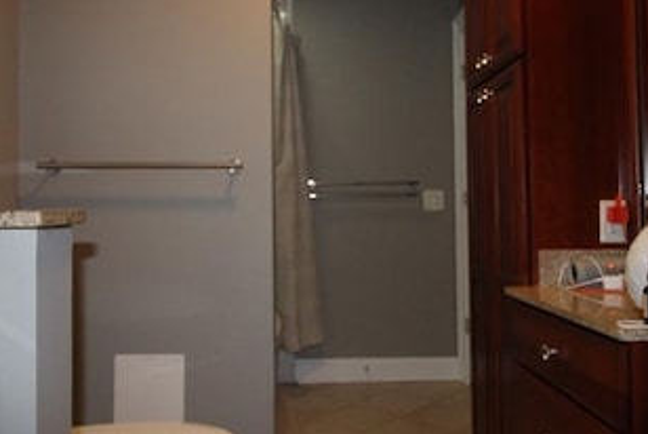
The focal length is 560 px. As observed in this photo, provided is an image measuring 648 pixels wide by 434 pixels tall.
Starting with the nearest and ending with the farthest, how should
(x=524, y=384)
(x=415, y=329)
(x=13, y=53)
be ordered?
(x=524, y=384)
(x=13, y=53)
(x=415, y=329)

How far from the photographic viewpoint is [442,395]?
123 inches

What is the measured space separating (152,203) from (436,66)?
215 cm

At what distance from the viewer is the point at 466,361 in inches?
131

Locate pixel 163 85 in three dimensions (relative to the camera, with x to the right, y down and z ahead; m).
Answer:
(-0.57, -0.46, 1.98)

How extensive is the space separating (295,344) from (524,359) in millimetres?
1697

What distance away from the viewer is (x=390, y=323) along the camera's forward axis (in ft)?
11.2

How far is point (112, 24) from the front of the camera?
1971mm

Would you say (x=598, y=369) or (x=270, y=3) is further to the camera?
(x=270, y=3)

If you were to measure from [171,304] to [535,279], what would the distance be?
1.21 m

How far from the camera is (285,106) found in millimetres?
3055

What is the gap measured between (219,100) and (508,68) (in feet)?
3.20

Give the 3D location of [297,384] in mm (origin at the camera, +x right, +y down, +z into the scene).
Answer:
(-155, 1016, 3403)

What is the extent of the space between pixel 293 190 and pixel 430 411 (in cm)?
136

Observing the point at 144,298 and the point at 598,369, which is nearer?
the point at 598,369

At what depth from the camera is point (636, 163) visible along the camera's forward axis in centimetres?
157

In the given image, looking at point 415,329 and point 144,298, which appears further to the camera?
point 415,329

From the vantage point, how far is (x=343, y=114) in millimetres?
3444

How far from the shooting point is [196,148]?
1.98m

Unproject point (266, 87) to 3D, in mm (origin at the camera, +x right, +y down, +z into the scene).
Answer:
(-203, -459, 1980)

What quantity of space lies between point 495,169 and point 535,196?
244 mm

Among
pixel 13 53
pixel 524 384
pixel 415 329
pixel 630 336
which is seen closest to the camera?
pixel 630 336

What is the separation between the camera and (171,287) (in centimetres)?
197
